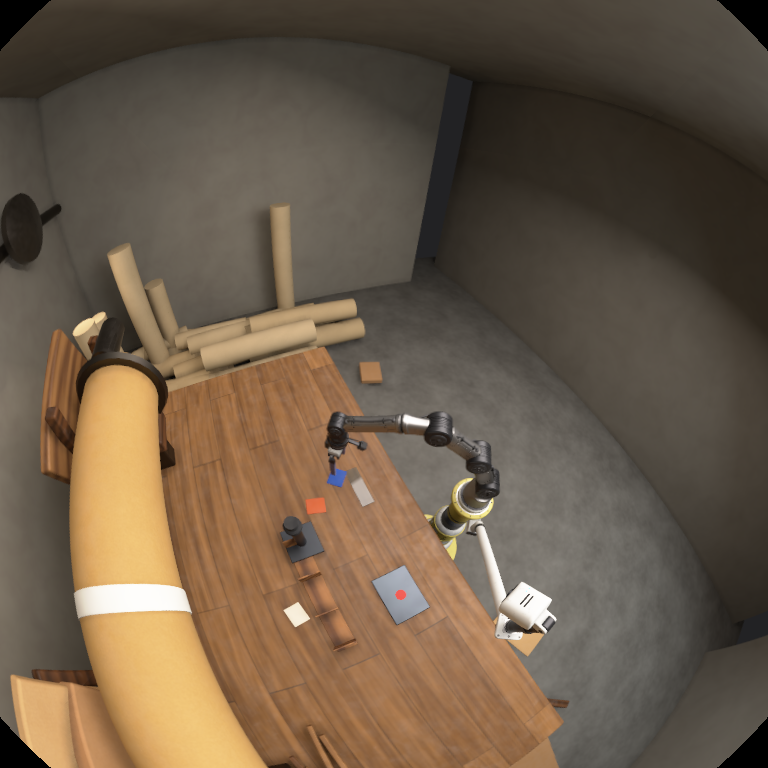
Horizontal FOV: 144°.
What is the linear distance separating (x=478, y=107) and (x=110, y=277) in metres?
4.43

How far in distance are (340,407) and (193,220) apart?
2324 millimetres

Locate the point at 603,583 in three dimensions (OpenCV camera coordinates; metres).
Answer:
(1.656, 1.505, 1.541)

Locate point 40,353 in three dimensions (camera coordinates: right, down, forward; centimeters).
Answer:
(-238.9, -21.2, 114.6)

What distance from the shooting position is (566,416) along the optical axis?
2.64 meters

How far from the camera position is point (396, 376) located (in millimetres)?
2733

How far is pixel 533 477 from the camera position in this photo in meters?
2.16

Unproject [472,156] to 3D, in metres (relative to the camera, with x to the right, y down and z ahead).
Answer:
(1.098, -2.823, 2.963)

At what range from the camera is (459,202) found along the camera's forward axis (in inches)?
137.17

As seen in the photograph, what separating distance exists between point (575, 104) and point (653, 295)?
193.4cm

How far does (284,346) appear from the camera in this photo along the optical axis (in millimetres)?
2369

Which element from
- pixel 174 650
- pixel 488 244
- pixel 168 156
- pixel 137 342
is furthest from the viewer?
pixel 488 244

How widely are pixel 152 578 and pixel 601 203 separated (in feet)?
11.54

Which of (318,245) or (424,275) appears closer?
(318,245)

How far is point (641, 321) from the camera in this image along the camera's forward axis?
1.99 m

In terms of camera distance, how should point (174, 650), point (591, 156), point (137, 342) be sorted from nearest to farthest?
point (174, 650) < point (591, 156) < point (137, 342)

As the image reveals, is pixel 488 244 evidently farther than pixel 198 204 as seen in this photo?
Yes

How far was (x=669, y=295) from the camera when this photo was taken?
65.60 inches

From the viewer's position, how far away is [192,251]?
231.7 cm

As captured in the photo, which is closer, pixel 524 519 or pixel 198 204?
pixel 524 519

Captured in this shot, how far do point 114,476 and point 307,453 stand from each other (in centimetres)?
75.3

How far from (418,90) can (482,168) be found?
1261 millimetres

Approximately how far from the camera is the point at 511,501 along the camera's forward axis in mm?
2012
